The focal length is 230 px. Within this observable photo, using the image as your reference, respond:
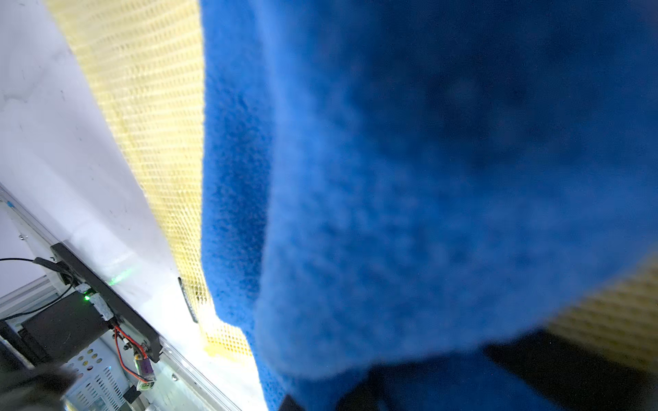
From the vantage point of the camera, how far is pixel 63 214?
0.246 m

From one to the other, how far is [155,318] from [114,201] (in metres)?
0.138

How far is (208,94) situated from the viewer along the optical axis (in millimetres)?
70

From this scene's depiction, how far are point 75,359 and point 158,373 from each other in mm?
261

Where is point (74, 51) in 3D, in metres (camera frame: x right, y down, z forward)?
(-0.119, -0.067, 0.109)

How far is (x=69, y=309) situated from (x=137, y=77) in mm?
337

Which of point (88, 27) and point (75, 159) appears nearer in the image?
point (88, 27)

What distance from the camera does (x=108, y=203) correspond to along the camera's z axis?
6.90 inches

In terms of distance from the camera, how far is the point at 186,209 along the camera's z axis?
0.384 feet

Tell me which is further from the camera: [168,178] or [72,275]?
[72,275]

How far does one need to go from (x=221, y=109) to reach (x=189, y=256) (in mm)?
103

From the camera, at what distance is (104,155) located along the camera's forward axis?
0.144 meters

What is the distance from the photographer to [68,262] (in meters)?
0.296

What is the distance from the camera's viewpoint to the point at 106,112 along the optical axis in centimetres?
11.7

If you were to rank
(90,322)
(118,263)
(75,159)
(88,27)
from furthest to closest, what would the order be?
(90,322) → (118,263) → (75,159) → (88,27)

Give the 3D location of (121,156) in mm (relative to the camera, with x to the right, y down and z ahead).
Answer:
(-118, -25, 133)

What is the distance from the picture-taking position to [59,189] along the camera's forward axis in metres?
0.217

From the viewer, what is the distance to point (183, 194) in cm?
11.3

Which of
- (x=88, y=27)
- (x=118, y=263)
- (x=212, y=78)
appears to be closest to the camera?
(x=212, y=78)

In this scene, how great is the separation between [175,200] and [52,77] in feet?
0.343

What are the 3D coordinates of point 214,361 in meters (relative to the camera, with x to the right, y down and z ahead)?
(-0.101, 0.134, 0.210)

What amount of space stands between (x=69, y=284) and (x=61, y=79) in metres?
0.319
